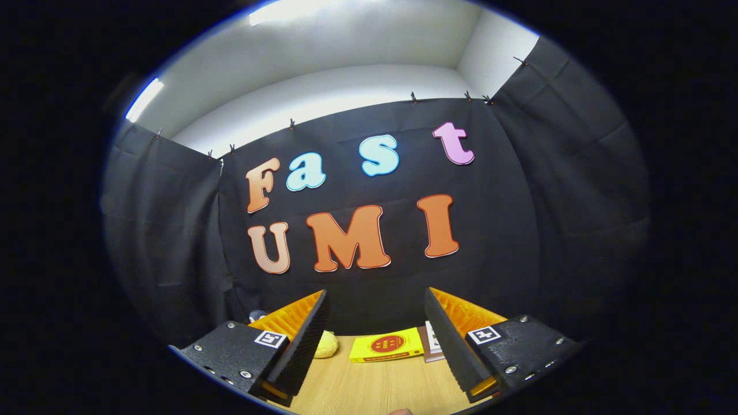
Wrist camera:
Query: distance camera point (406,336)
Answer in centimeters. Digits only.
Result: 51.1
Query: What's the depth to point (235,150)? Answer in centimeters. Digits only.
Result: 118.0
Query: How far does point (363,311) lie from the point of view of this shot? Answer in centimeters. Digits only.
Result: 74.7
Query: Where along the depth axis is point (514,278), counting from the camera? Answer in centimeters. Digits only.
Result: 66.0
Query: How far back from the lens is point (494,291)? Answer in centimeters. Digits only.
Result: 66.8
